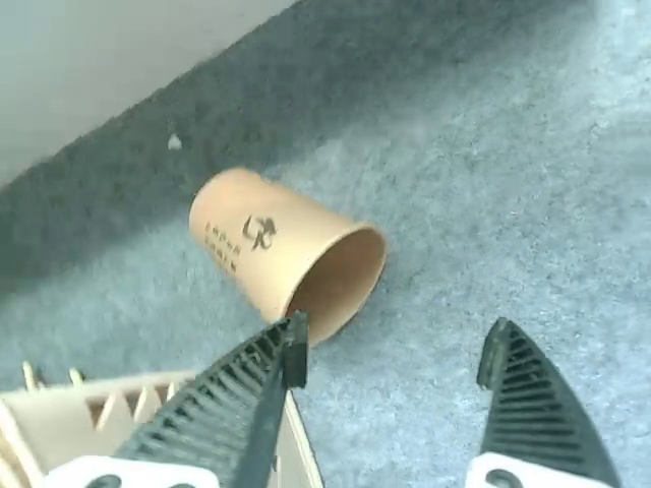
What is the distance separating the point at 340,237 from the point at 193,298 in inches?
5.27

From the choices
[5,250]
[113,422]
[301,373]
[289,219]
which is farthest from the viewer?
[5,250]

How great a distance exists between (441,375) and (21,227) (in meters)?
0.331

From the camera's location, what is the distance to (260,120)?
0.978 feet

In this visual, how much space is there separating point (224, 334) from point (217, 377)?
192mm

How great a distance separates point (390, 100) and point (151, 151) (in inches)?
6.81

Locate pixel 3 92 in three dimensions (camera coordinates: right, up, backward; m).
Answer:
(-0.210, 0.096, -0.287)

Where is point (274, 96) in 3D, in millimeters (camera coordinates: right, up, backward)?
(-41, 97, -298)

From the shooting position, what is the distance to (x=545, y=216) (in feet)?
0.758

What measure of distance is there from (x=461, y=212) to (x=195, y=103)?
0.648ft

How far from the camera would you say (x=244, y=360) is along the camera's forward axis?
104mm

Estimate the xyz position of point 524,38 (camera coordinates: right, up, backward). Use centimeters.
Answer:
(10.1, 11.1, -24.7)

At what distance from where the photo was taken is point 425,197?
253 millimetres

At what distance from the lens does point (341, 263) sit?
261mm

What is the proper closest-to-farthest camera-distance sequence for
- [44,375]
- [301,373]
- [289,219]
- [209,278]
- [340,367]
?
[301,373] < [289,219] < [340,367] < [209,278] < [44,375]

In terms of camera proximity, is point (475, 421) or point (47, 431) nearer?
point (47, 431)

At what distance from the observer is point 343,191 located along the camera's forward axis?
27.1cm

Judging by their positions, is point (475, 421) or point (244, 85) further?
point (244, 85)

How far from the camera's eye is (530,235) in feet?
0.762

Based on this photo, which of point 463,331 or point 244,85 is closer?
point 463,331

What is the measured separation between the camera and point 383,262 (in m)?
0.244

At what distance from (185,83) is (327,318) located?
7.81 inches

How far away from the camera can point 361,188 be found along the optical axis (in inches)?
10.52
